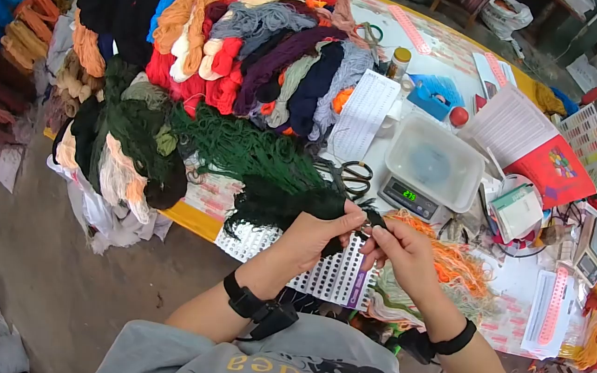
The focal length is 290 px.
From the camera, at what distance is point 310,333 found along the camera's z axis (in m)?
0.44

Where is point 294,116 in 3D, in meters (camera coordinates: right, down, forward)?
(-0.013, -0.185, 0.737)

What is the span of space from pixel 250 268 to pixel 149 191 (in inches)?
23.57

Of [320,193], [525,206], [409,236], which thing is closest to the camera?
[409,236]

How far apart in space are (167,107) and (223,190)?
0.32 meters

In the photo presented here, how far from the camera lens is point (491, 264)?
0.78 m

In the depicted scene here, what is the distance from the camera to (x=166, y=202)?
2.627 ft

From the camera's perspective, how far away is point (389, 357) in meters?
0.46

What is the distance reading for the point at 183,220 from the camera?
801 millimetres

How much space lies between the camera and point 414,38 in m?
1.01

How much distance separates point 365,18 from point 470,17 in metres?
1.42

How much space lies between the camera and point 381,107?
2.560 ft

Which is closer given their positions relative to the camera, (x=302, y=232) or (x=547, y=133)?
(x=302, y=232)

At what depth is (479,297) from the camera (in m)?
0.71

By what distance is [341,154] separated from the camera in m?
0.86

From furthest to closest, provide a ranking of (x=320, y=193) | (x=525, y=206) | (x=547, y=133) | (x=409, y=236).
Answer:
(x=525, y=206) → (x=547, y=133) → (x=320, y=193) → (x=409, y=236)

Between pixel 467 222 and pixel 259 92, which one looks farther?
pixel 467 222

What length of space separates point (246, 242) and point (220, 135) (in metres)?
0.32

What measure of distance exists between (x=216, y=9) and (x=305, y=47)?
0.27m

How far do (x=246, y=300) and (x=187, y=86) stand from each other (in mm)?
638

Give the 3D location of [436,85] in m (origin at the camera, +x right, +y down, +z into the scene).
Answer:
(0.514, -0.392, 0.951)

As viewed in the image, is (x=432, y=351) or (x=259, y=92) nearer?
(x=432, y=351)

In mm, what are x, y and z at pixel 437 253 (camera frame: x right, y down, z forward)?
(394, 190, 731)
